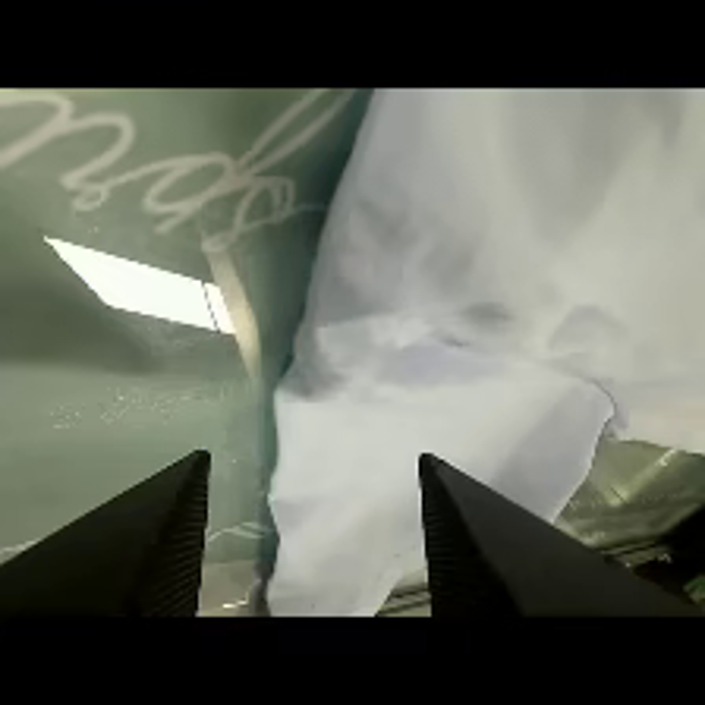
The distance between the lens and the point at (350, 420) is 9.5 in.
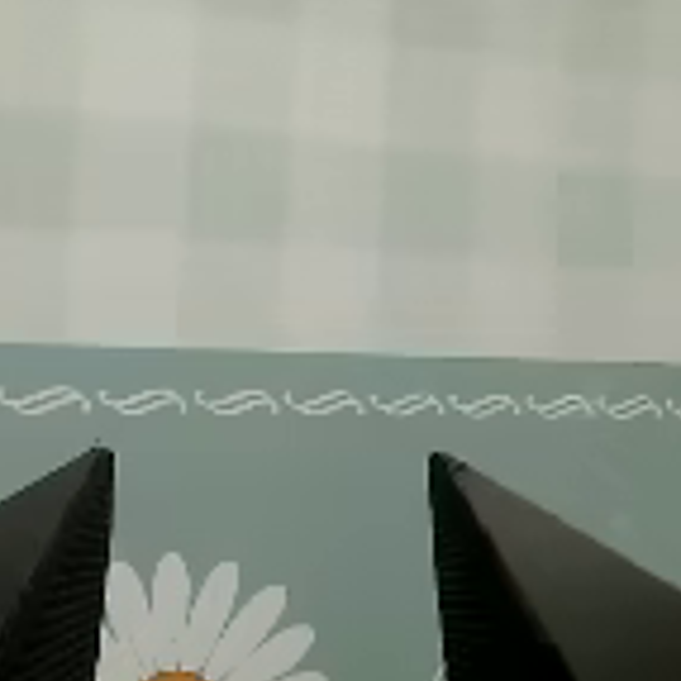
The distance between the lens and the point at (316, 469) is 16.7 in.
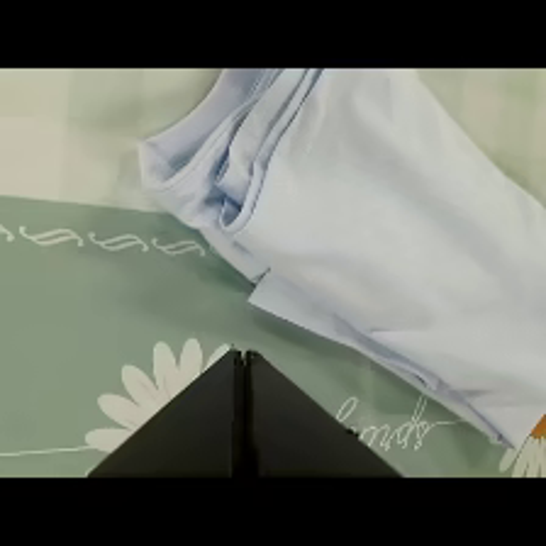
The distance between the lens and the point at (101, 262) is 12.5 in.
